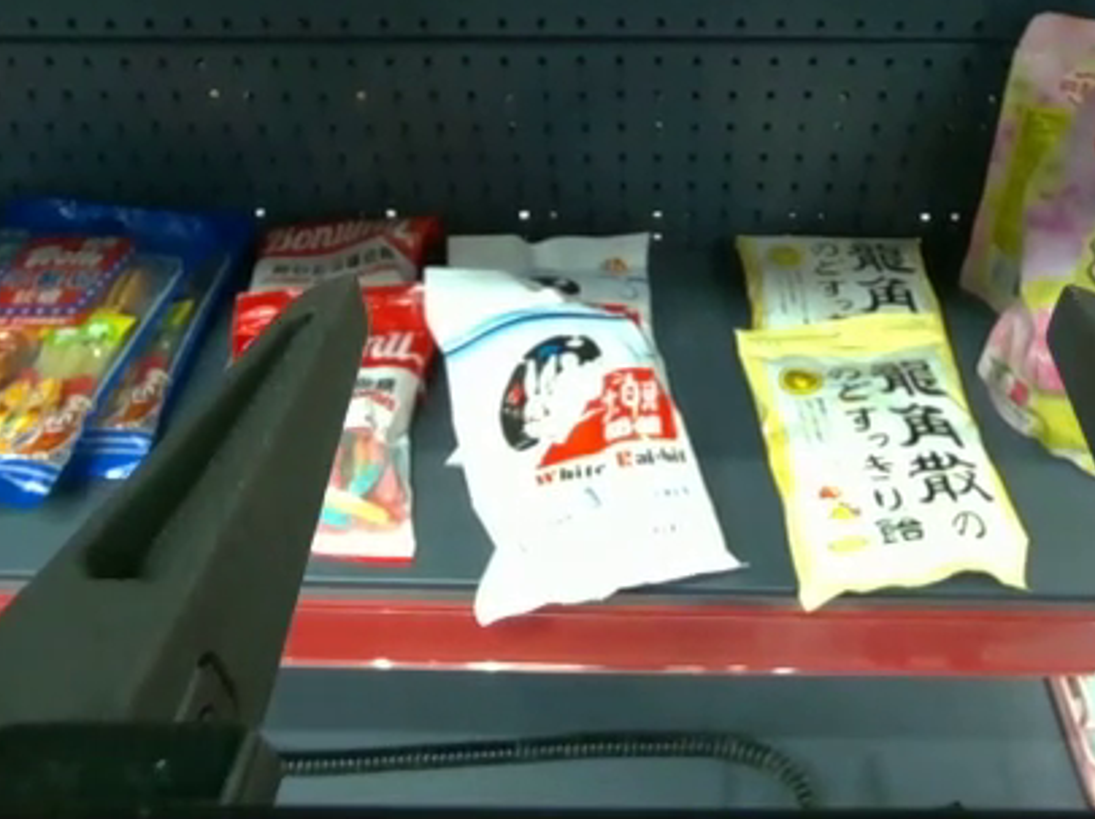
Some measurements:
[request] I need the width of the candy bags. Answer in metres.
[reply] 0.115
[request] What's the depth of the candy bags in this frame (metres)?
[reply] 0.457
